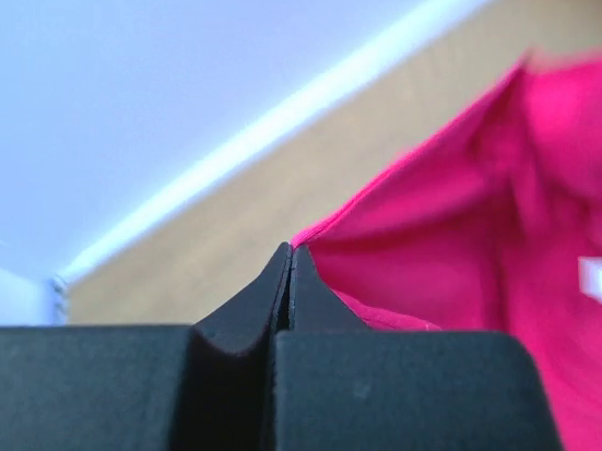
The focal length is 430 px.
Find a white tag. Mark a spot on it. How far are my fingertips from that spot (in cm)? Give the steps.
Where the fingertips would meet: pixel (292, 254), depth ≈ 14.9 cm
White tag: pixel (600, 272), depth ≈ 35.5 cm
Ahead = object depth - fingertip depth = 35.5 - 14.9 = 20.6 cm
Right of the fingertips ≈ 24.9 cm
Down from the fingertips ≈ 4.1 cm
Straight-line distance = √(ahead² + right² + down²) = √(20.6² + 24.9² + 4.1²) = 32.6 cm
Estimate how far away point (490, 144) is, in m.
0.361
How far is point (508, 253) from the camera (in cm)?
39.0
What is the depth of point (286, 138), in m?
0.654
